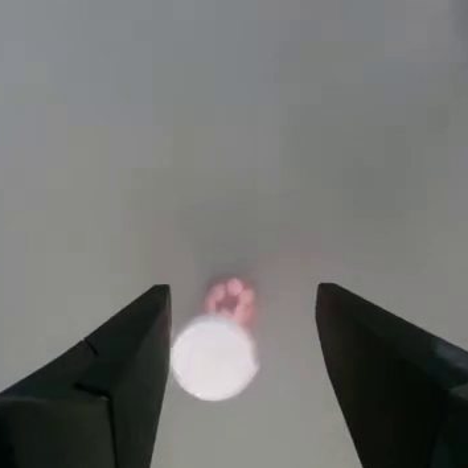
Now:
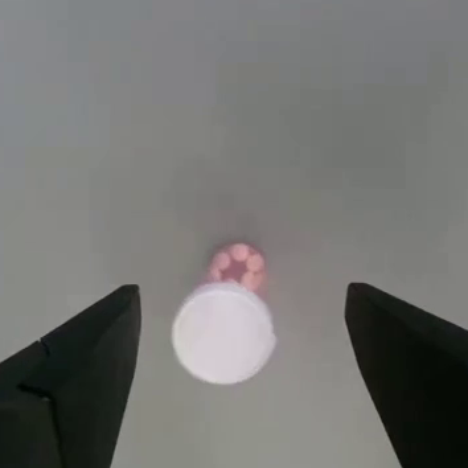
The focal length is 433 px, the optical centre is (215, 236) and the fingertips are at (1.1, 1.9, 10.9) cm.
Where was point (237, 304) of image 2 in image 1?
[228, 334]
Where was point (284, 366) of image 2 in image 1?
[266, 390]
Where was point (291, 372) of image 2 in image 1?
[272, 395]
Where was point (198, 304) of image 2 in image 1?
[194, 333]
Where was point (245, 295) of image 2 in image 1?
[235, 326]
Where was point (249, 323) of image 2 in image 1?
[237, 350]
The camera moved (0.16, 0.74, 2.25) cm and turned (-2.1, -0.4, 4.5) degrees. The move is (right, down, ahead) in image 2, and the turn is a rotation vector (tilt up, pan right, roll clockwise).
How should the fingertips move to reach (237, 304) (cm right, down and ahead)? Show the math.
Match in image 1: (228, 334)
Lens distortion: small
Corrected for the turn = (228, 334) rotated by (2.1, 0.4, -4.5) degrees = (238, 316)
Parallax in y = 316 - 304 = 12 px
Pixels from centre = 316 - 236 = 80 px
Depth = (focal length * move down - pixels from centre * move ahead) / parallax = (433 * 0.74 - 80 * 2.25) / 12 = (320.42 - 180) / 12 = 140.42 / 12 = 11.7 cm
Right of the camera = (x - centre x) * depth / focal length = (237 - 215) * 11.7 / 433 = 0.6 cm
Down from the camera = (y - centre y) * depth / focal length = (304 - 236) * 11.7 / 433 = 1.8 cm
Offset = (right, down, depth) - fingertips = (0.6, 1.8, 11.7) - (1.1, 1.9, 10.9) = (-0.5, -0.1, 0.8) cm
Would the fingertips close on that exact spot? maybe
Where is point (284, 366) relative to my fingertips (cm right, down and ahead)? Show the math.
Match in image 1: (266, 390)
Lens distortion: small
Corrected for the turn = (266, 390) rotated by (2.1, 0.4, -4.5) degrees = (280, 368)
Parallax in x = 280 - 284 = -4 px, too small to triangulate
Depth ≈ 17.3 cm
Right of the camera = (x - centre x) * depth / focal length = (284 - 215) * 17.3 / 433 = 2.8 cm
Down from the camera = (y - centre y) * depth / focal length = (366 - 236) * 17.3 / 433 = 5.2 cm
Offset = (right, down, depth) - fingertips = (2.8, 5.2, 17.3) - (1.1, 1.9, 10.9) = (1.7, 3.3, 6.4) cm
Would the fingertips close on that exact spot? no
